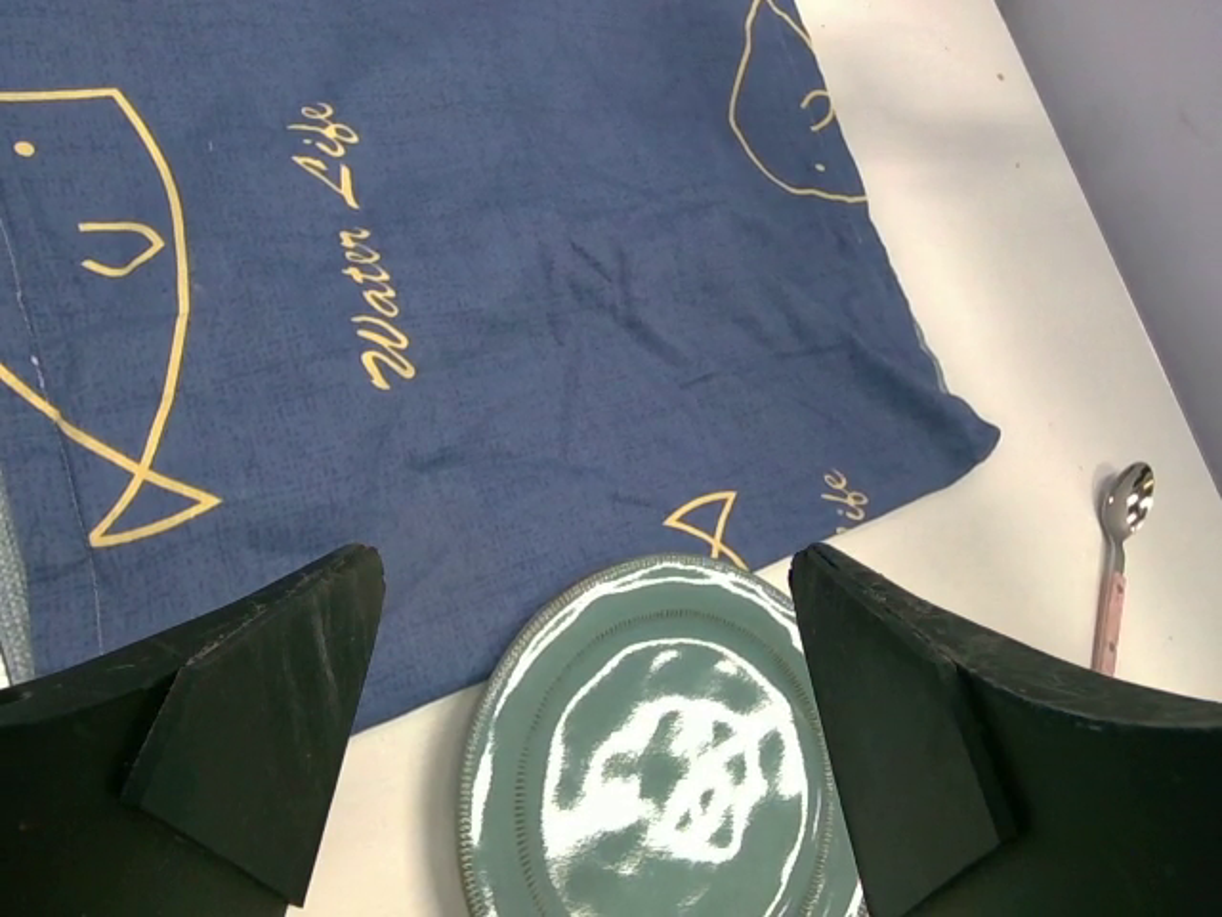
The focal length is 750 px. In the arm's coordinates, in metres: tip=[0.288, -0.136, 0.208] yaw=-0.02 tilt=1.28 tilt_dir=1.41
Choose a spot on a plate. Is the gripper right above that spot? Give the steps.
Plate: pixel (646, 772)
Going straight down, the gripper lands at: (411, 655)
Gap right in the picture ~ 0.112 m
Gap up in the picture ~ -0.049 m
Picture right, in the arm's axes = (cos(yaw), sin(yaw)) = (cos(-0.02), sin(-0.02)) = (1.000, -0.020)
Picture up, in the arm's axes = (-sin(yaw), cos(yaw)) = (0.020, 1.000)
Move = gap right * picture right + gap up * picture up = 0.112 * (1.000, -0.020) + (-0.049) * (0.020, 1.000) = (0.111, -0.051) m
Target = tip + move = (0.288, -0.136) + (0.111, -0.051) = (0.399, -0.187) m
Distance to move = sqrt(0.111**2 + (-0.051)**2) = 0.122 m
Lined up (within 0.02 m)? 0.122 >= 0.02, so no
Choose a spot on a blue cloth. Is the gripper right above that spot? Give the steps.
Blue cloth: pixel (506, 295)
Going straight down, the gripper lands at: (411, 655)
Gap right in the picture ~ 0.029 m
Gap up in the picture ~ 0.178 m
Picture right, in the arm's axes = (cos(yaw), sin(yaw)) = (cos(-0.02), sin(-0.02)) = (1.000, -0.020)
Picture up, in the arm's axes = (-sin(yaw), cos(yaw)) = (0.020, 1.000)
Move = gap right * picture right + gap up * picture up = 0.029 * (1.000, -0.020) + 0.178 * (0.020, 1.000) = (0.033, 0.177) m
Target = tip + move = (0.288, -0.136) + (0.033, 0.177) = (0.321, 0.041) m
Distance to move = sqrt(0.033**2 + 0.177**2) = 0.180 m
Lined up (within 0.02 m)? 0.180 >= 0.02, so no
